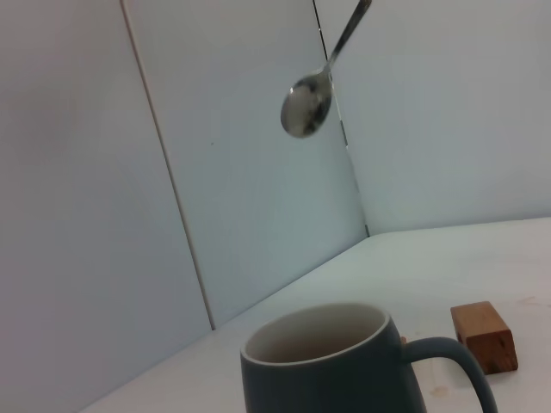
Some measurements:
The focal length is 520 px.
Quick one: the spot at pixel (281, 158) nearer the lens than the spot at pixel (117, 32)? Answer: no
What distance separates the spot at pixel (400, 228) from the camera? Answer: 81.6 cm
Looking from the camera, how much further away is the spot at pixel (368, 71) than the spot at pixel (134, 395)? Answer: 31.6 cm
I'm wondering how far the spot at pixel (117, 32) is from the spot at pixel (134, 395). Answer: 35.3 cm
From the camera, how far is the spot at pixel (98, 292)? Answer: 48.6 cm
How far do you reckon the spot at pixel (400, 228) is from the spot at pixel (98, 292)? Answer: 49.2 cm
how far away is the spot at pixel (86, 22) from the camera in this shot Answer: 51.0 cm
